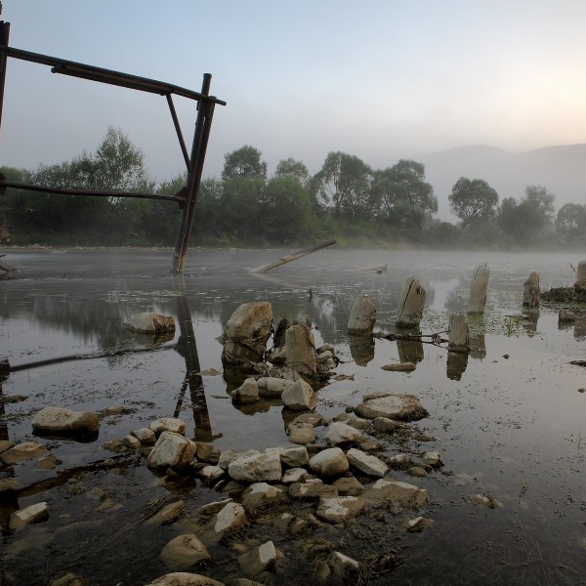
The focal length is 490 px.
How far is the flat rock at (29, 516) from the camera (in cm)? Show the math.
Edge pixels: (8, 523), (49, 508)
True size ≈ 29.8 cm
Apparent size = √((49 − 8)² + (523 − 508)²) = 44 px
Distance = focal length × true size ÷ apparent size = 490 × 29.8 ÷ 44 = 331.9 cm
